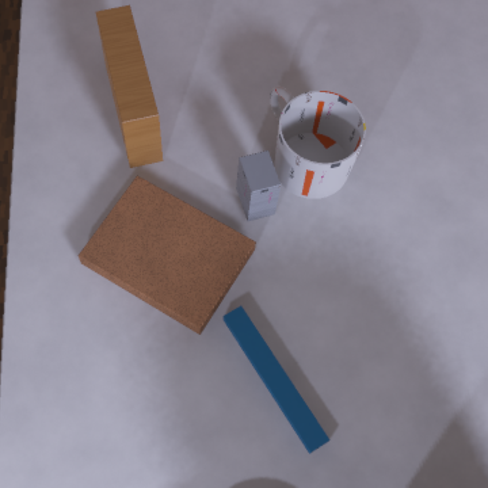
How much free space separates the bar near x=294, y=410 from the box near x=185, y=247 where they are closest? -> approx. 1.2 centimeters
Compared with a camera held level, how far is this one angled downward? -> approx. 67°
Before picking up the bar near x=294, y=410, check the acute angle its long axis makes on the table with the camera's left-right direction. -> approx. 57°
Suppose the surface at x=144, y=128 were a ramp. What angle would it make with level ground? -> approx. 90°
